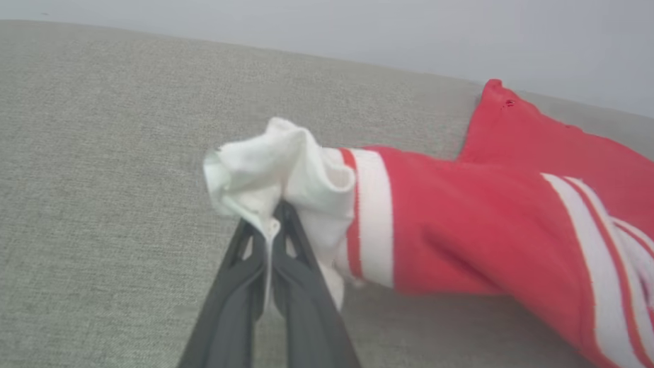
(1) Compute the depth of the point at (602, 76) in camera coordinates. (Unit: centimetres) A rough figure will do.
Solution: That's 66 centimetres.
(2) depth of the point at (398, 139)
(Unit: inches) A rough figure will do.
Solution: The depth is 12 inches.
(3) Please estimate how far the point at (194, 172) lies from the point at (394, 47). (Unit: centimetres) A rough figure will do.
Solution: Approximately 47 centimetres.
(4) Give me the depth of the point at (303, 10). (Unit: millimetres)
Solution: About 532 millimetres.
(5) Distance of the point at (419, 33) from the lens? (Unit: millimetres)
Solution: It's about 576 millimetres away.
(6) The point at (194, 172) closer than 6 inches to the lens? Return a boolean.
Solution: false
